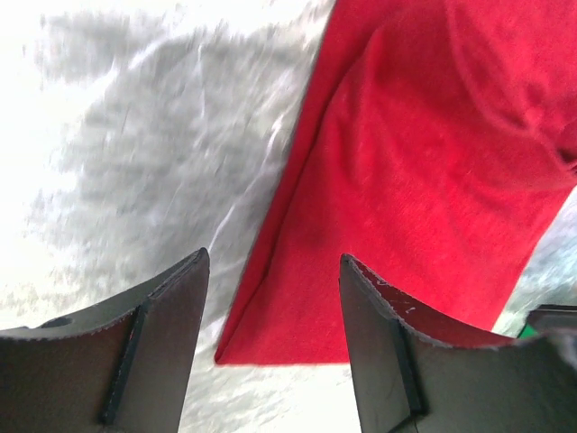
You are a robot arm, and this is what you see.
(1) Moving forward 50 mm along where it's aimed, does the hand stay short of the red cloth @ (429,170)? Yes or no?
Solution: Yes
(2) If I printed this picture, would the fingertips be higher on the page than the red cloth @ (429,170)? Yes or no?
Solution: No.
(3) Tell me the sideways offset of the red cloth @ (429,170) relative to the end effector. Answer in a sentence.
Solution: The off-center distance of the red cloth @ (429,170) from the gripper centerline is 8.5 cm to the right.
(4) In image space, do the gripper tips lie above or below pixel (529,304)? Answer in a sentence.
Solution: The gripper tips appear above pixel (529,304) in the camera image.
